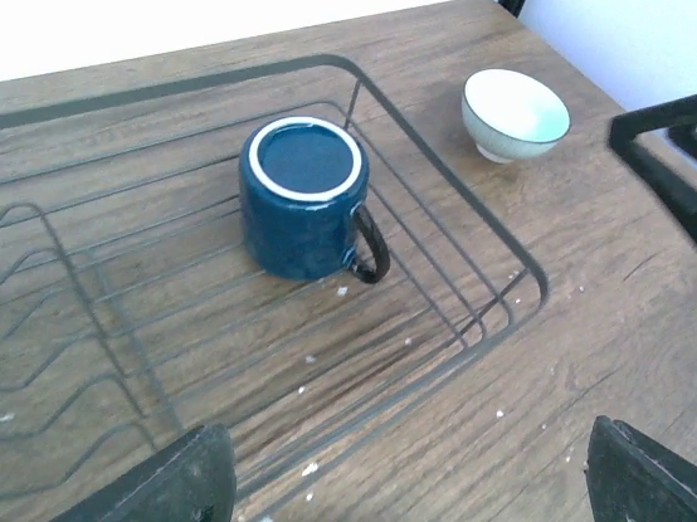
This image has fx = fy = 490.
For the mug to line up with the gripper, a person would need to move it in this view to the right.
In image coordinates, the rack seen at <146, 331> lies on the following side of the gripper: left.
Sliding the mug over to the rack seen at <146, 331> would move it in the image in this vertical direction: down.
